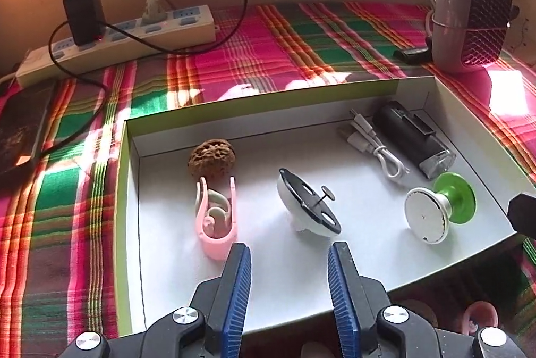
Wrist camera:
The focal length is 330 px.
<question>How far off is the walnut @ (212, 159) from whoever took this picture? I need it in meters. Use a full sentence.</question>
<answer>Seen from the camera, the walnut @ (212, 159) lies at a depth of 0.188 meters.</answer>
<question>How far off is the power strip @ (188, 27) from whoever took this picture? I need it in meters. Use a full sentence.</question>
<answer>Seen from the camera, the power strip @ (188, 27) lies at a depth of 0.328 meters.</answer>
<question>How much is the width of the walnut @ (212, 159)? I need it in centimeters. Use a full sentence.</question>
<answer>The span of the walnut @ (212, 159) from edge to edge is 2.9 centimeters.</answer>
